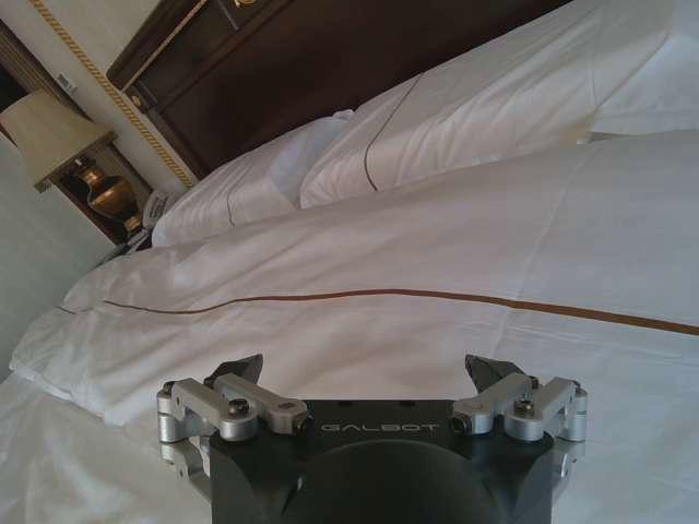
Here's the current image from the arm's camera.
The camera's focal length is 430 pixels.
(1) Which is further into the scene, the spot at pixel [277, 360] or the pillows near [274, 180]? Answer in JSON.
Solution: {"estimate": "pillows near [274, 180]"}
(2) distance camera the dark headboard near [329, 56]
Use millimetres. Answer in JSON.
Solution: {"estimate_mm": 1138}
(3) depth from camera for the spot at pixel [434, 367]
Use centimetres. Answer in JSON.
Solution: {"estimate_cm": 25.0}
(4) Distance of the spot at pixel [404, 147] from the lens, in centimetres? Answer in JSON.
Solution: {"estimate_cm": 72.3}
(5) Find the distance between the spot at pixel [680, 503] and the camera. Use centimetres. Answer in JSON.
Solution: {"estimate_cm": 16.2}
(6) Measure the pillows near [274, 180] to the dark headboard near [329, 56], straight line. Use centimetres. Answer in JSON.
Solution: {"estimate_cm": 37.2}
